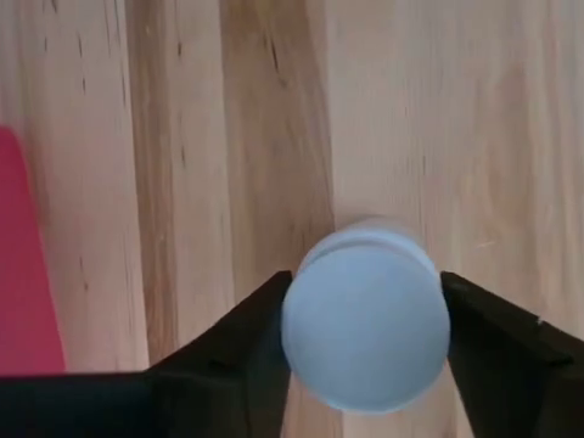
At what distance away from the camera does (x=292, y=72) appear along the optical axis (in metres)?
0.154

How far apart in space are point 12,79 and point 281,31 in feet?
0.438

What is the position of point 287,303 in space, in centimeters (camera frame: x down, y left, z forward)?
(1.8, 0.1, 8.3)

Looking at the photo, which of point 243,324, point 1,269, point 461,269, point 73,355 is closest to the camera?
point 243,324

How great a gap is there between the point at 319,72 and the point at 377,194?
2.04 inches

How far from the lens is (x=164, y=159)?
174mm

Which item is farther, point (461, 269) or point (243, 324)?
point (461, 269)

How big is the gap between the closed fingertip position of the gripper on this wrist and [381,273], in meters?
0.031

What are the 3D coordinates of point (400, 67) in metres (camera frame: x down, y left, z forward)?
(-0.056, -0.040, 0.140)

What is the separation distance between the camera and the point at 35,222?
197 millimetres

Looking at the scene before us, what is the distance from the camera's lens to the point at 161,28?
0.562 feet

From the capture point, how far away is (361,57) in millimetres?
145

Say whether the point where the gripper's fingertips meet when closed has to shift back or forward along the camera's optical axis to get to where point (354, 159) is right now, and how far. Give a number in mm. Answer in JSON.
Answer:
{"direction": "forward", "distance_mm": 41}

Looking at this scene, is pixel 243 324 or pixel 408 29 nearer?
pixel 243 324

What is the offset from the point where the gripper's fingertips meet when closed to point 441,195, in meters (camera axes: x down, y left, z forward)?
(-0.027, -0.032, 0.031)

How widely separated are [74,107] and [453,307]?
0.598 feet

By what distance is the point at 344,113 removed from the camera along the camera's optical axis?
0.148m

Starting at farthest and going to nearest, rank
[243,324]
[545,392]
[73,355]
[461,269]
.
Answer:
[73,355]
[461,269]
[243,324]
[545,392]

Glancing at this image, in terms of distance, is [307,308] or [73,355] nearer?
[307,308]

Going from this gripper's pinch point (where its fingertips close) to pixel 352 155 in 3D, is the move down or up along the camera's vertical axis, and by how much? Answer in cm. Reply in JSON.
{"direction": "up", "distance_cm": 4.3}

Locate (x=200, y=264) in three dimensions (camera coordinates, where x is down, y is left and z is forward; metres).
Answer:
(0.019, 0.038, 0.172)

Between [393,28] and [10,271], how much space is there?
0.608 ft

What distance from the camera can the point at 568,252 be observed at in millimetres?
125

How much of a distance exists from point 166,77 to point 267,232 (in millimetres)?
79

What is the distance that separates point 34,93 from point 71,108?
0.071 ft

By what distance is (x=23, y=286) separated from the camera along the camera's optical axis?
0.603ft

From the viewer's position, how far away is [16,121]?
19.9 cm
